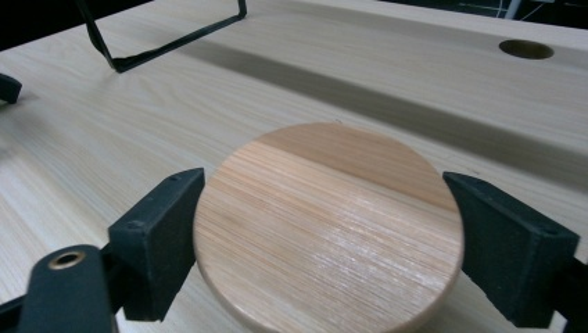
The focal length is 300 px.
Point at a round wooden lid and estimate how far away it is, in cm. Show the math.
Location: (329, 237)
Opposite edges: (194, 228), (461, 228)
Apparent size = 461 - 194 = 267 px
Real size ≈ 6.0 cm
Depth = focal length · real size / apparent size = 300 · 6.0 / 267 = 6.7 cm
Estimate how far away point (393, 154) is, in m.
0.088
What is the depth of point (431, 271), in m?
0.063
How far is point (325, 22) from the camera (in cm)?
40.5
